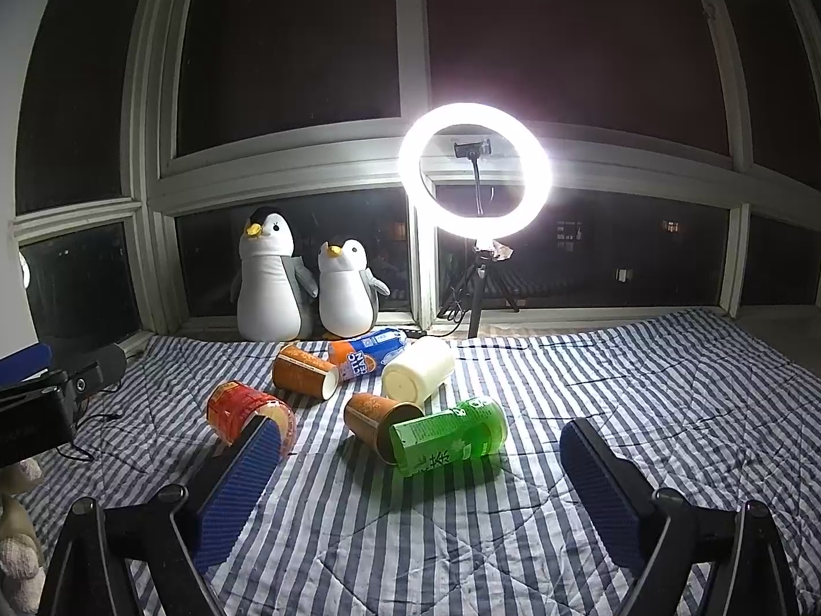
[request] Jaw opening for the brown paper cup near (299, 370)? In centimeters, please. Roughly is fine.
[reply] 6 centimeters
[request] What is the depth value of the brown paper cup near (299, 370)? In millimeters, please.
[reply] Roughly 515 millimeters from the viewpoint.
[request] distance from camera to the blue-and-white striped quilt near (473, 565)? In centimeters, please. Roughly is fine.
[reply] Estimated at 26 centimeters.
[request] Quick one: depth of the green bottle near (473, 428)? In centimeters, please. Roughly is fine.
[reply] The depth is 37 centimeters.
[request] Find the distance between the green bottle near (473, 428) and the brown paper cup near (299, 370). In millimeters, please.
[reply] That's roughly 280 millimeters.
